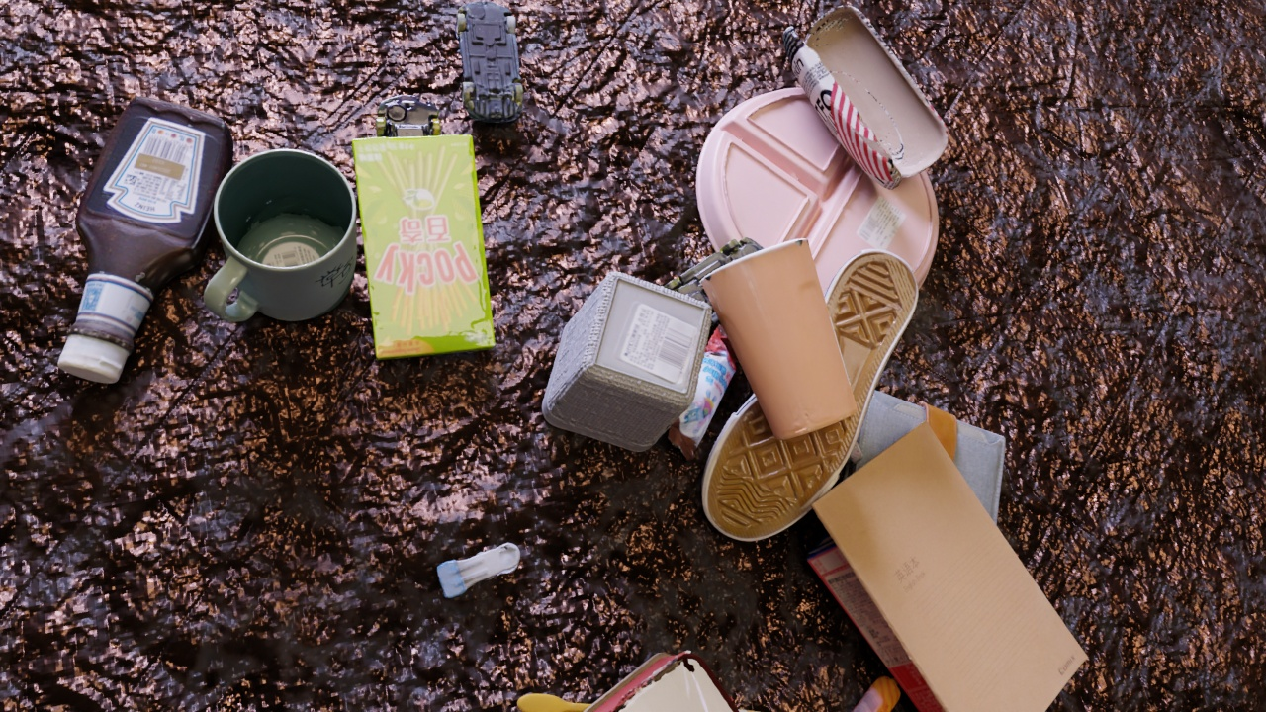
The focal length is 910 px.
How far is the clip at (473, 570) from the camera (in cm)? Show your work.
Endpoints: (439, 582), (520, 556)
Real size ≈ 5.8 cm
Size in pixels = √((520 − 439)² + (582 − 556)²) = 85 px
Distance from the camera = focal length × real size ÷ size in pixels = 910 × 5.8 ÷ 85 = 62.1 cm
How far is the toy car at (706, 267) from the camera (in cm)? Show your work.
Endpoints: (749, 238), (697, 299)
Real size ≈ 6.4 cm
Size in pixels = √((749 − 697)² + (299 − 238)²) = 80 px
Distance from the camera = focal length × real size ÷ size in pixels = 910 × 6.4 ÷ 80 = 72.8 cm
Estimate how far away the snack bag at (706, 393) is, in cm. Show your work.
Endpoints: (725, 335), (676, 446)
Real size ≈ 9.3 cm
Size in pixels = √((725 − 676)² + (446 − 335)²) = 121 px
Distance from the camera = focal length × real size ÷ size in pixels = 910 × 9.3 ÷ 121 = 69.9 cm
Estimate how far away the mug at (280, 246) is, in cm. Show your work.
Endpoints: (281, 149), (281, 321)
Real size ≈ 11.3 cm
Size in pixels = 321 − 149 = 172 px
Distance from the camera = focal length × real size ÷ size in pixels = 910 × 11.3 ÷ 172 = 59.8 cm
